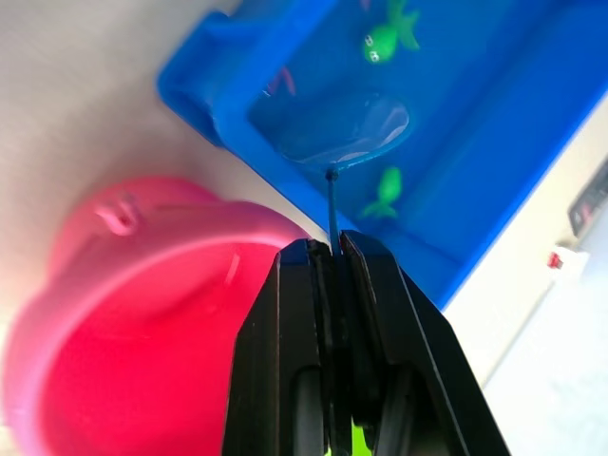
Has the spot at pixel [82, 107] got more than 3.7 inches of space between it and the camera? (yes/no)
yes
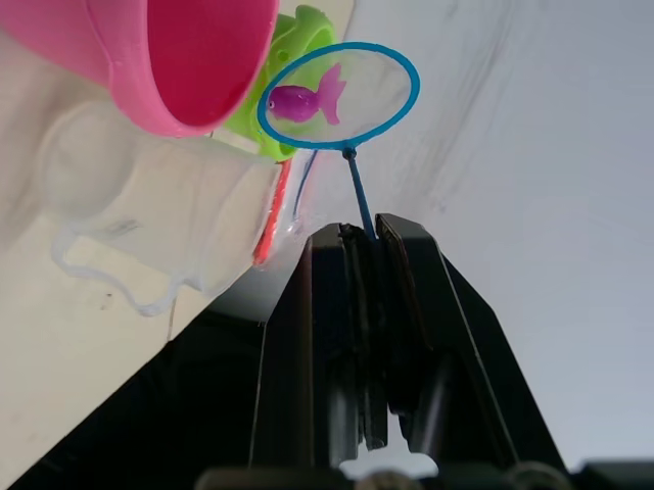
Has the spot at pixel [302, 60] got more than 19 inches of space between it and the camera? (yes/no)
no
